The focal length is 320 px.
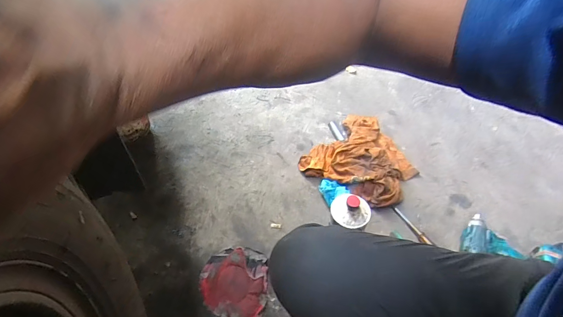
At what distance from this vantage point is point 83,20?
0.128 metres

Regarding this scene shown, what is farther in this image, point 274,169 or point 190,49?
point 274,169

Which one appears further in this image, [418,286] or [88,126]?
[418,286]

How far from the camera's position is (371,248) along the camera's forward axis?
1.313ft

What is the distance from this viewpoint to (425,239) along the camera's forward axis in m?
0.854

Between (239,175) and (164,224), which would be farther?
(239,175)

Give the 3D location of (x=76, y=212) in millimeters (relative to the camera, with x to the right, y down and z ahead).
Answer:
(-265, 70, 407)

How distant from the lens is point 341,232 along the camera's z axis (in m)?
0.428

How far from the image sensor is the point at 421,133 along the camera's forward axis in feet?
3.651

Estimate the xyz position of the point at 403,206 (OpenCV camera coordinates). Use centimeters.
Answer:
(34.5, 13.7, 91.5)

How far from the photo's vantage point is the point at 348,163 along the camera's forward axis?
0.947 meters

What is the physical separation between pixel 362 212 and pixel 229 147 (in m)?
0.536

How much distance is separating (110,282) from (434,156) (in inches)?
38.47

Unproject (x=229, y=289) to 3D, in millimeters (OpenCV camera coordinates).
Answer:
(-126, 313, 766)

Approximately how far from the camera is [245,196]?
952 millimetres

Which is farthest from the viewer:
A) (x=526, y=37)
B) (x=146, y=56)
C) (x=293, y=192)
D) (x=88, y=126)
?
(x=293, y=192)

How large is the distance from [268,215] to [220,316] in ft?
0.931

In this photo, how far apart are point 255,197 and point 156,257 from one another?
313mm

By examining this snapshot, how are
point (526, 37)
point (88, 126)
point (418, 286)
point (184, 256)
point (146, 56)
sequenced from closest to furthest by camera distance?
1. point (88, 126)
2. point (146, 56)
3. point (526, 37)
4. point (418, 286)
5. point (184, 256)

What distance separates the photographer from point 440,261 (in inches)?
15.78

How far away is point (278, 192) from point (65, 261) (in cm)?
62.8

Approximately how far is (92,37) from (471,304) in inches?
17.66

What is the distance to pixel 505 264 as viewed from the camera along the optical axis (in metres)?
0.429
